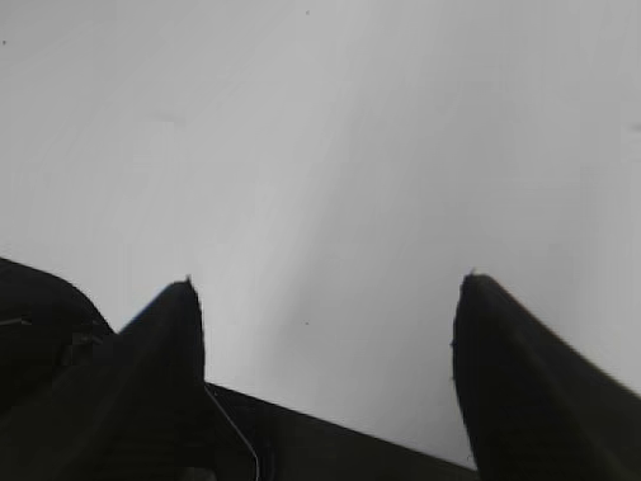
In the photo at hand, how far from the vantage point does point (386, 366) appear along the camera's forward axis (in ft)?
0.955

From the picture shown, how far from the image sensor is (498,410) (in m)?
0.100

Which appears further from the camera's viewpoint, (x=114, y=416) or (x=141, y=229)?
(x=141, y=229)

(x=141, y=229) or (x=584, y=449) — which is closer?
(x=584, y=449)

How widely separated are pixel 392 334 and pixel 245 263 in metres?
0.077

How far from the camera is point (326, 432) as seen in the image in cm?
29.1

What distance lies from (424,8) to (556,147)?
98 millimetres

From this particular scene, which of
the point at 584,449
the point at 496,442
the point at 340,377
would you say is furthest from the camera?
the point at 340,377

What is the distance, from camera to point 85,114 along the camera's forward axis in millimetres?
307

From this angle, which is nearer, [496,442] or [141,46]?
[496,442]

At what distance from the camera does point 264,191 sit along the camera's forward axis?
30.2 cm

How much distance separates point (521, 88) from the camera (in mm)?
308

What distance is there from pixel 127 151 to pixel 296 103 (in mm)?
85

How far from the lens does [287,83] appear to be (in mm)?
309

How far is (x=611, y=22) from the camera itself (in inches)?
12.30

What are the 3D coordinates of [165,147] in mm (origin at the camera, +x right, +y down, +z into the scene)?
(-76, -45, 305)

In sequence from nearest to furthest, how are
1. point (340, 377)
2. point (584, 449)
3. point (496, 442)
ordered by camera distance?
1. point (584, 449)
2. point (496, 442)
3. point (340, 377)

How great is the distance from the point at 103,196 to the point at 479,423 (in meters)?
0.238

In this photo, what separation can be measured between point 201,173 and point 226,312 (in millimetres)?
68

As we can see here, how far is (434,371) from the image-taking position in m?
0.291

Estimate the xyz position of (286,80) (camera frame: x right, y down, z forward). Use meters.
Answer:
(-0.017, -0.080, 0.309)

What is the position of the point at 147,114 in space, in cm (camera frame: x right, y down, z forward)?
(-8.5, -6.2, 30.7)

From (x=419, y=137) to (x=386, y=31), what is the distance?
0.192 ft
